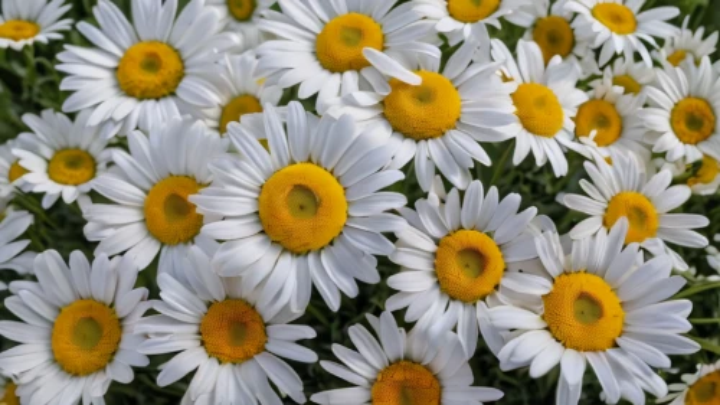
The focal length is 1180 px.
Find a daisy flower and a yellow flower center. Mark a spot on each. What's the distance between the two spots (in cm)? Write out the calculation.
Daisy flower: pixel (301, 206), depth ≈ 32.1 cm
Yellow flower center: pixel (303, 208), depth ≈ 32.1 cm
Offset in the image plane ≈ 0.1 cm
Depth offset = 32.1 - 32.1 = 0.0 cm
Distance = √(offset in the image plane² + depth offset²) = √(0.1² + 0.0²) = 0.1 cm
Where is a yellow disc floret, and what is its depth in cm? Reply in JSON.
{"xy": [232, 332], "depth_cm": 33.2}
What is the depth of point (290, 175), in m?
0.327
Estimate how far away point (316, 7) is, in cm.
36.6
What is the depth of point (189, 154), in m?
0.349
